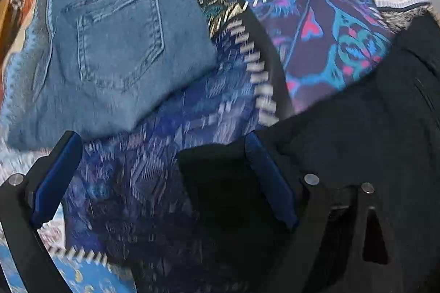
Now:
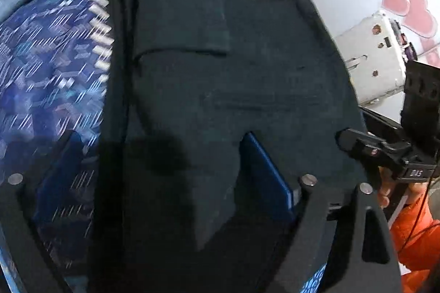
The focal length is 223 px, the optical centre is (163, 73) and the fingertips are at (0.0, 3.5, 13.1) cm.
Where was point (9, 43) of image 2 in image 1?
[162, 157]
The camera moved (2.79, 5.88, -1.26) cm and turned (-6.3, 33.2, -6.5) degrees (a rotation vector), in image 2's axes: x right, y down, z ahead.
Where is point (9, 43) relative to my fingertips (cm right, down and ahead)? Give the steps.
Match in image 1: (162, 157)
Lens distortion: too large to triangulate
Estimated depth ≈ 13.5 cm
Right of the camera ≈ -11.4 cm
Down from the camera ≈ -2.2 cm
From the fingertips = (right, down, depth) − fingertips = (-11.4, -2.2, 13.5) − (0.0, 3.5, 13.1) = (-11.4, -5.7, 0.4) cm
Between the fingers? no
